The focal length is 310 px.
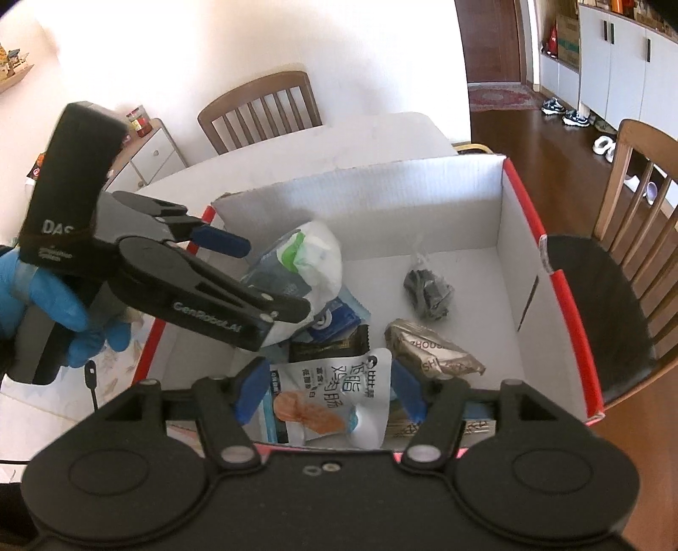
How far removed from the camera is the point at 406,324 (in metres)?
0.229

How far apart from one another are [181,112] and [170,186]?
2.404 feet

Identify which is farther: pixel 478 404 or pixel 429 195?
pixel 429 195

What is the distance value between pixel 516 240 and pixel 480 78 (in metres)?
2.773

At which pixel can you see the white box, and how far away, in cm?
(513, 237), 21.2 cm

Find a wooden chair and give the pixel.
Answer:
(644, 203)

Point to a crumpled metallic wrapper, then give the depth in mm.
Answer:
(432, 354), 204 mm

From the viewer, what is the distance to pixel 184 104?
1.028 metres

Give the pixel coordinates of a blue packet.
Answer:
[339,318]

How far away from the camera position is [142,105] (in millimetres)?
996

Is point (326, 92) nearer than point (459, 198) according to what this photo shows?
No

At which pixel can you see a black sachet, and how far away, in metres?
(328, 347), 0.242 metres

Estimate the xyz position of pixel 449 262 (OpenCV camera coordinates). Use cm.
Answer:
(10.6, -2.6, 27.8)

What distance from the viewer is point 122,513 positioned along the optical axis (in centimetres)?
3.5

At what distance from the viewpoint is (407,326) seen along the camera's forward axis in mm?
227

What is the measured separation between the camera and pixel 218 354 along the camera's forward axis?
259 mm

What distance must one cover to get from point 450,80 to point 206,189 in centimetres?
100.1

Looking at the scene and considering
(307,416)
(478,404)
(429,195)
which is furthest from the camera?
(429,195)

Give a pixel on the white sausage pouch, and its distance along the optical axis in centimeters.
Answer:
[339, 394], 21.9 centimeters

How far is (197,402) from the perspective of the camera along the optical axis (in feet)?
0.247

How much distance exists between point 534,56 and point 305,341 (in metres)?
2.892

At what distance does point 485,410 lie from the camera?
0.078m

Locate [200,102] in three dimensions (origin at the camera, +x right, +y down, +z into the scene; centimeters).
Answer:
(-53.3, -75.4, 102.9)
